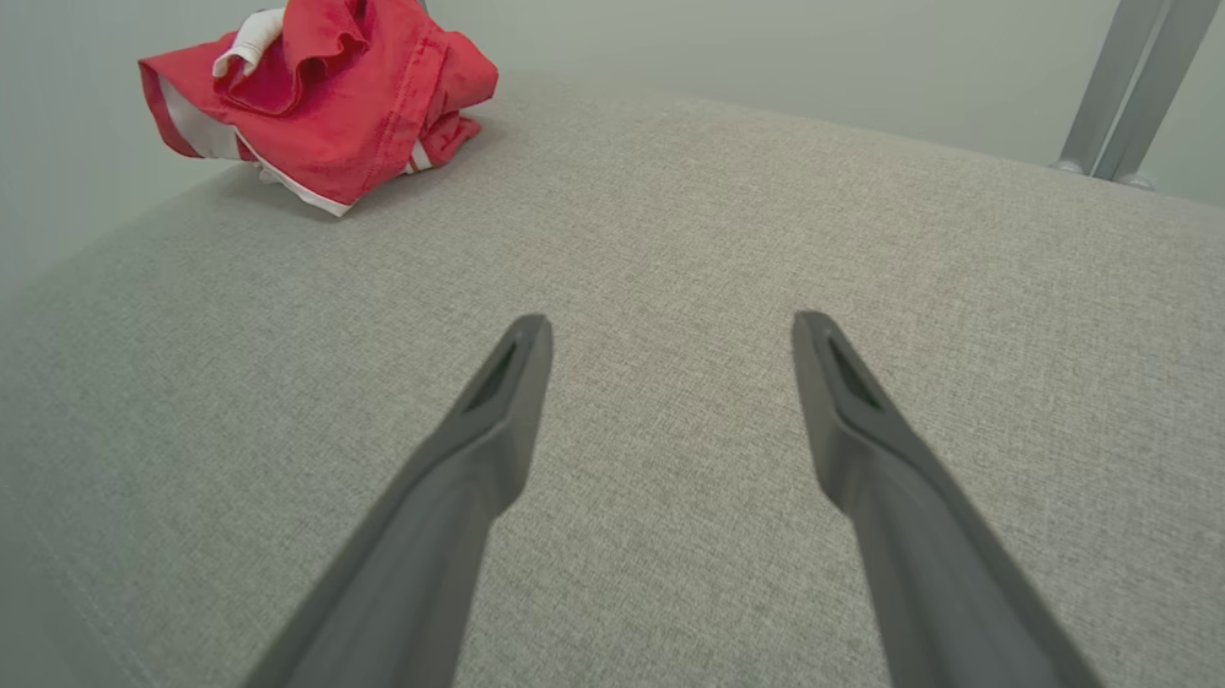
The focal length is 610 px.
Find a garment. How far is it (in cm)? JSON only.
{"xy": [335, 114], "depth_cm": 36.6}
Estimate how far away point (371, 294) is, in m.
0.321
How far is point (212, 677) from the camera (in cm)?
20.4
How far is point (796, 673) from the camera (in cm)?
17.8
